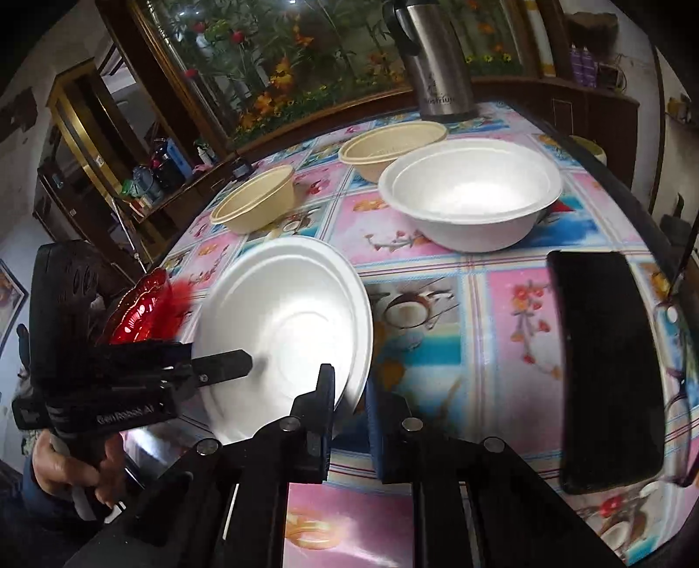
Along the camera's viewing axis, the surface at (404,357) is 16.5 cm out.
Along the camera's viewing axis, the surface at (521,450) is 10.1 cm out.
Along the camera's viewing axis, the surface at (154,279) is 33.8 cm out.
